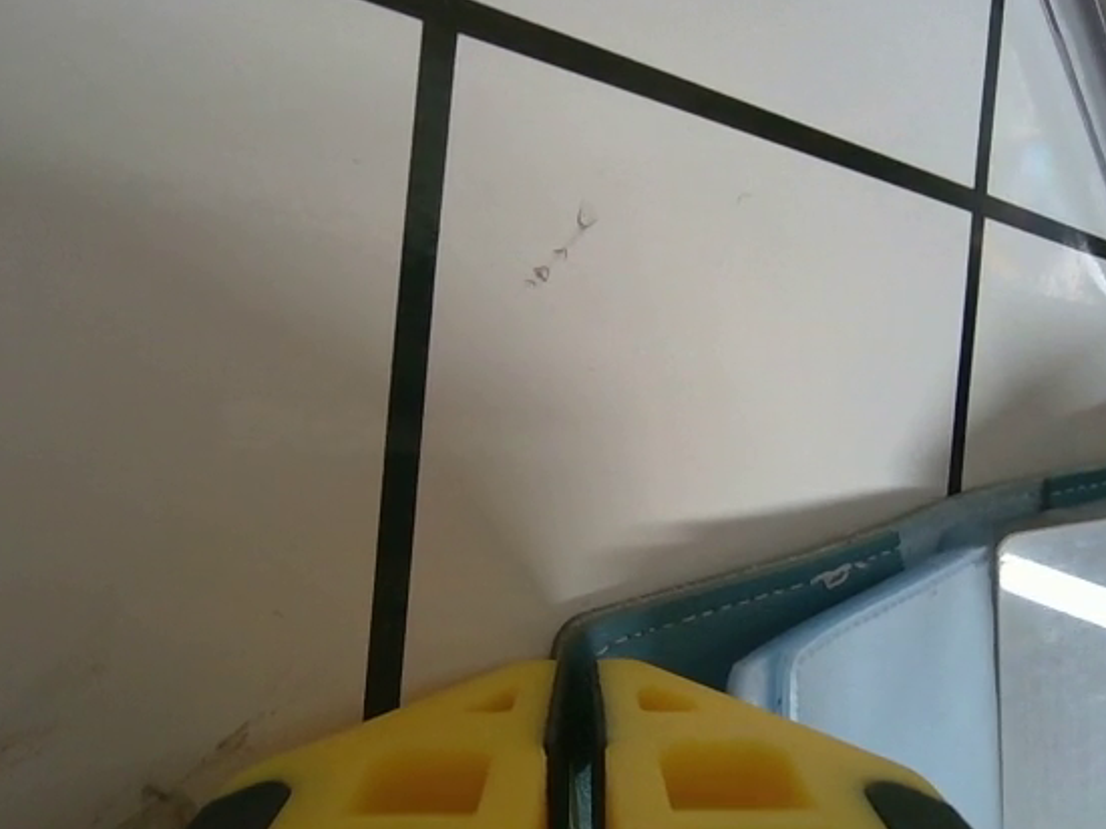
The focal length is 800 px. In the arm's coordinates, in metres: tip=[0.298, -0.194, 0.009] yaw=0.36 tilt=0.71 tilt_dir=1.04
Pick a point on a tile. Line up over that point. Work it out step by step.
Tile: pixel (696, 341)
Going straight down, the gripper lands at: (566, 690)
Error right in the image: about 0.020 m
Error up in the image: about 0.043 m
Image right, in the arm's axes = (cos(yaw), sin(yaw)) = (cos(0.36), sin(0.36)) = (0.936, 0.352)
Image up, in the arm's axes = (-sin(yaw), cos(yaw)) = (-0.352, 0.936)
Move = error right * image right + error up * image up = 0.020 * (0.936, 0.352) + 0.043 * (-0.352, 0.936) = (0.004, 0.047) m
Goal = tip + move = (0.298, -0.194) + (0.004, 0.047) = (0.302, -0.147) m
Length of the move = sqrt(0.004^2 + 0.047^2) = 0.047 m
Lined up already (within 0.02 m)? 0.047 >= 0.02, so no
